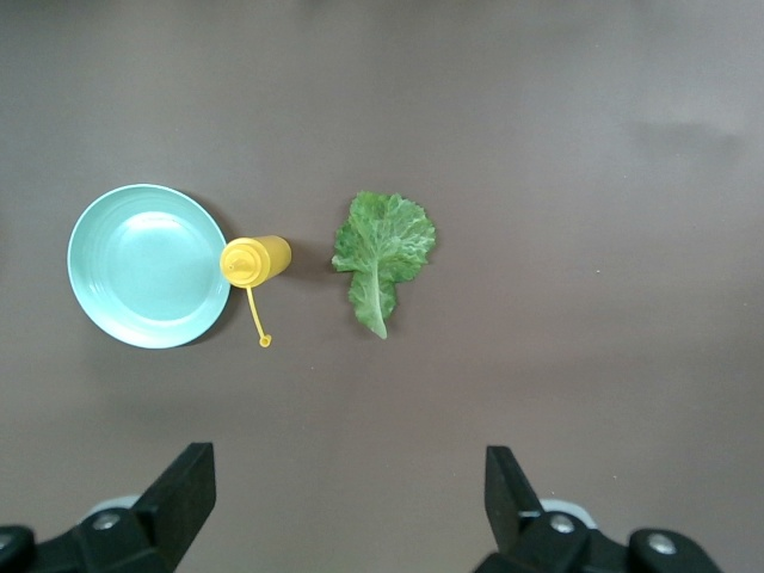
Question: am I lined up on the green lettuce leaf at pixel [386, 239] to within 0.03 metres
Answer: no

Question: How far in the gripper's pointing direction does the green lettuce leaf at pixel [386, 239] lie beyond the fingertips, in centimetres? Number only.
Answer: 39.8

